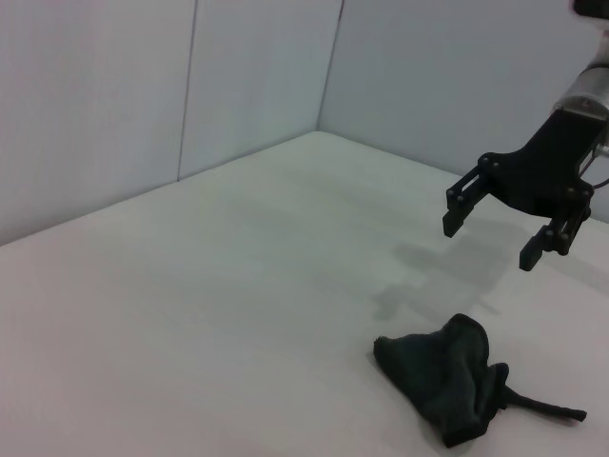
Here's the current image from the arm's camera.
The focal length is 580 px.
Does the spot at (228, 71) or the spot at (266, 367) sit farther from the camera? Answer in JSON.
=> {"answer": "spot at (228, 71)"}
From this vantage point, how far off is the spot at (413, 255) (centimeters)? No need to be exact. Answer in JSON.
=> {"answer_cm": 64}
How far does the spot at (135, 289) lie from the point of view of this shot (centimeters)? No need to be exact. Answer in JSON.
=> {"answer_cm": 48}
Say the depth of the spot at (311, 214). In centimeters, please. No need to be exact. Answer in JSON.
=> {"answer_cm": 68}
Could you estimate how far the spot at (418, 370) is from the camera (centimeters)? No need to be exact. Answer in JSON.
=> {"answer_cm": 44}
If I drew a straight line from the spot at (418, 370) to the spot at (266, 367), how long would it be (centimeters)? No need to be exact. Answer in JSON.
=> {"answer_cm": 11}
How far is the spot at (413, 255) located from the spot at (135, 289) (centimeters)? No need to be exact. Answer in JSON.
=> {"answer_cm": 31}
